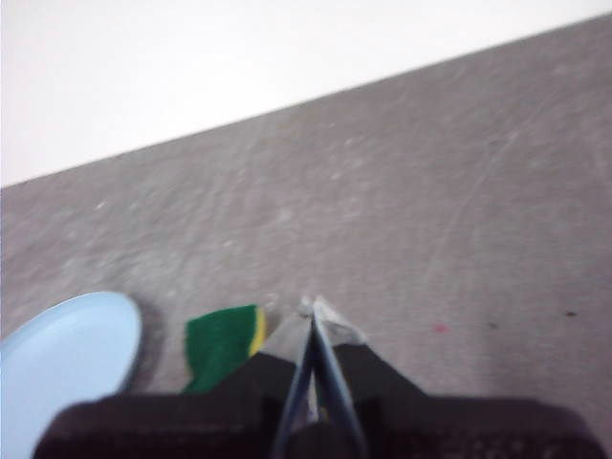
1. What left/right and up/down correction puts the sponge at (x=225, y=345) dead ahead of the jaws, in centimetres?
7.4 cm to the left and 14.9 cm down should do it.
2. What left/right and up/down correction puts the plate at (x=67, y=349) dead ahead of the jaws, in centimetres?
25.4 cm to the left and 20.6 cm down should do it.
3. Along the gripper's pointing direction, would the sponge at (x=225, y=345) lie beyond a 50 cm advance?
No
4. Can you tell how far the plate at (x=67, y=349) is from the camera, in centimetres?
Estimated at 44.7 cm.
